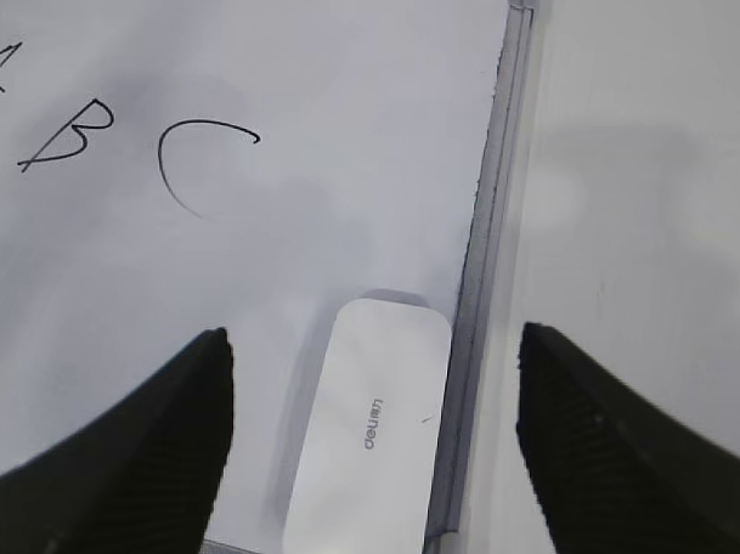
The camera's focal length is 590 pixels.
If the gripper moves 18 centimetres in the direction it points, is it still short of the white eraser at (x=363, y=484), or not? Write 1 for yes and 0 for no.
0
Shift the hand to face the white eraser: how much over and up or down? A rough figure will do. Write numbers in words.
Left zero centimetres, down thirteen centimetres
